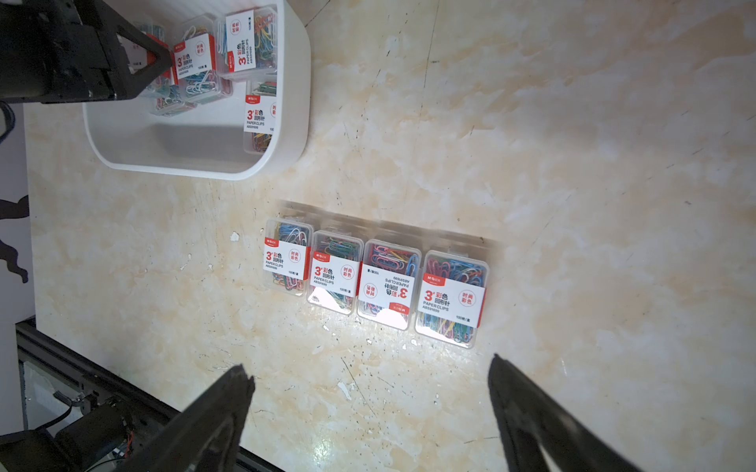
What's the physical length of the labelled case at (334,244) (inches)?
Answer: 2.9in
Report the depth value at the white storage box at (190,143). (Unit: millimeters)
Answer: 317mm
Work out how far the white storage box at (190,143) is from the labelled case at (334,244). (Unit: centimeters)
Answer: 22.2cm
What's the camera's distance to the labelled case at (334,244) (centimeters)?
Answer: 25.2cm
